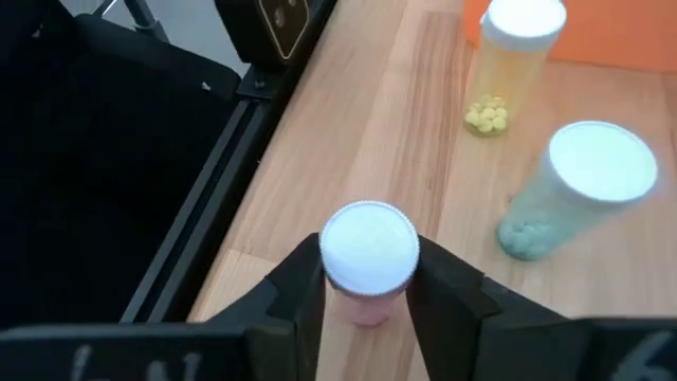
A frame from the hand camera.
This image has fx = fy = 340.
Question: Robot gripper fingers open to 10 millimeters: is the cap at pixel (367,236) too wide to fit between them?
Answer: Yes

Question: With respect to the picture, does the cap at pixel (367,236) head down or up to reach the bottle at pixel (523,22)?
Answer: Up

Question: The cap at pixel (367,236) stays put; if you carried the orange bin at pixel (619,33) there, would you move it right or left across the image?
Answer: Left

Question: Which direction, right or left, would a robot push the bottle at pixel (523,22) to get it to the cap at pixel (367,236)?
Answer: Left

